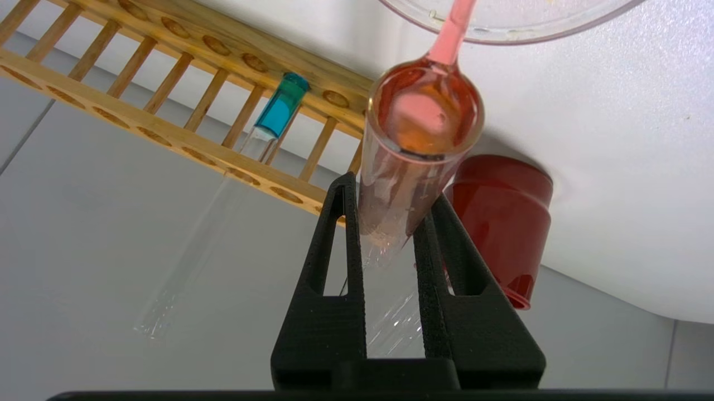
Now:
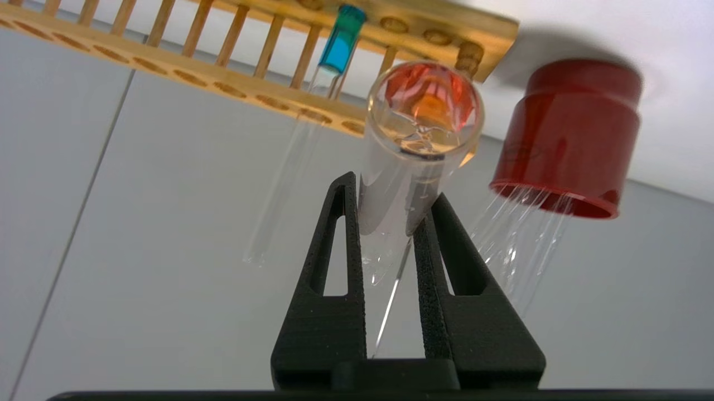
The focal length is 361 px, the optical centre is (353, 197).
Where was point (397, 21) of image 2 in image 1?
[340, 96]
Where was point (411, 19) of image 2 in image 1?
[352, 97]
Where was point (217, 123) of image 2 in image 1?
[143, 163]
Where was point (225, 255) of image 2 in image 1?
[124, 311]
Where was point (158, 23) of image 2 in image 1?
[89, 54]
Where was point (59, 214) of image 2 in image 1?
out of view
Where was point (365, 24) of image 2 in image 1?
[308, 93]
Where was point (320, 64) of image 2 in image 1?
[256, 125]
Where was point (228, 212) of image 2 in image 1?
[138, 262]
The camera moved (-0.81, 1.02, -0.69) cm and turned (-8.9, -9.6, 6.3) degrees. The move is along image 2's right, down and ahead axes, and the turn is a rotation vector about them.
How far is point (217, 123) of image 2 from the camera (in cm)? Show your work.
Same point in image 1: (143, 163)
Lens distortion: small
Without the rotation = (143, 163) rotated by (8.9, 9.6, -6.3) degrees = (209, 129)
Parallax in x = 209 - 217 = -8 px, too small to triangulate
Estimated depth ~ 44.7 cm
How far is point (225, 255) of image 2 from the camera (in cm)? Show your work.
Same point in image 1: (124, 311)
Lens distortion: small
Without the rotation = (124, 311) rotated by (8.9, 9.6, -6.3) degrees = (217, 263)
Parallax in x = 217 - 225 = -8 px, too small to triangulate
Estimated depth ~ 43.8 cm
